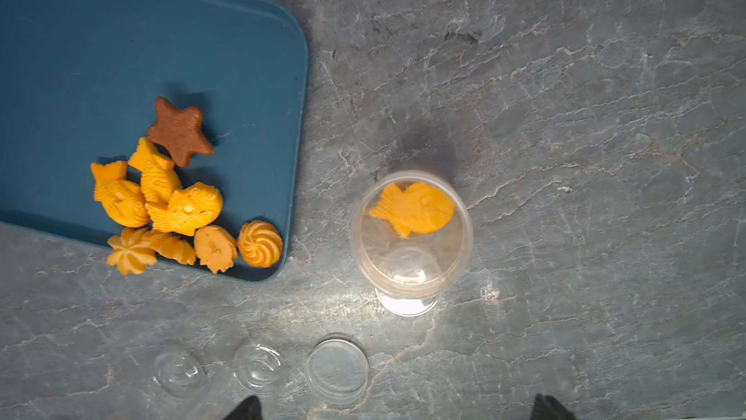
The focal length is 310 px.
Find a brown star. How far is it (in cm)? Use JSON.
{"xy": [174, 131], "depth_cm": 25.8}
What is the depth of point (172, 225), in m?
0.273
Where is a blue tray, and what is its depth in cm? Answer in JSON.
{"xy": [69, 45], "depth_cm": 26.3}
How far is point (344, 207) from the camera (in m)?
0.285
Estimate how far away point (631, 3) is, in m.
0.234
